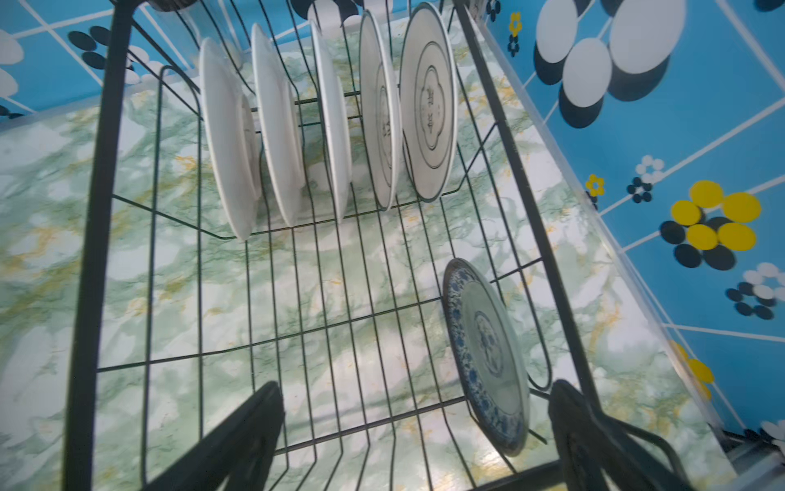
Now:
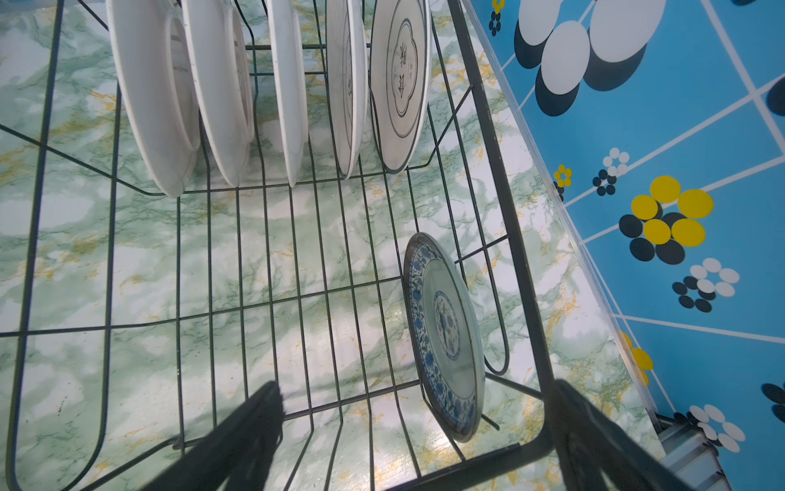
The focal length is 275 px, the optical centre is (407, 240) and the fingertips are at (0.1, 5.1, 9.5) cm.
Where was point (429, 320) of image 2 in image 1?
[471, 339]
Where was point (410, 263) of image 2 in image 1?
[448, 285]
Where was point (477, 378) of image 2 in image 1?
[522, 394]
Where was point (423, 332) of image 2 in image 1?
[465, 349]
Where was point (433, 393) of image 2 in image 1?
[479, 409]
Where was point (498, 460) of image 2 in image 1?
[547, 473]
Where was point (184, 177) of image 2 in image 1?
[251, 221]
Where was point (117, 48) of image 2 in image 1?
[207, 123]
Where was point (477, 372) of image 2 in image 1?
[521, 387]
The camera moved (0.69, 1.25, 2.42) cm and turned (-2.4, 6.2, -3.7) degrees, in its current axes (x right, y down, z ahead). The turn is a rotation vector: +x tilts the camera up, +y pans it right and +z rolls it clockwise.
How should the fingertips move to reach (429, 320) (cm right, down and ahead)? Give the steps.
Match in image 1: (471, 339)
Lens distortion: small
With the camera's turn undone = (471, 339) rotated by (2.4, -6.2, 3.7) degrees = (434, 327)
Disparity in y = 327 - 320 = 7 px, too small to triangulate
Depth ≈ 23.9 cm
Right of the camera ≈ 1.9 cm
Down from the camera ≈ 6.5 cm
Offset = (right, down, depth) - fingertips = (1.9, 6.5, 23.9) - (0.1, 5.1, 9.5) = (1.8, 1.4, 14.4) cm
Between the fingers? no
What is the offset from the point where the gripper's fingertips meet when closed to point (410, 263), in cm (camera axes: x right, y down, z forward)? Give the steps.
Match in image 1: (448, 285)
Lens distortion: small, but non-square pixels can throw off triangulation
Depth ≈ 26.7 cm
Right of the camera = (x - centre x) · depth / focal length = (410 - 407) · 26.7 / 275 = 0.3 cm
Down from the camera = (y - centre y) · depth / focal length = (263 - 240) · 26.7 / 275 = 2.2 cm
Offset = (right, down, depth) - fingertips = (0.3, 2.2, 26.7) - (0.1, 5.1, 9.5) = (0.2, -2.9, 17.2) cm
Between the fingers? no
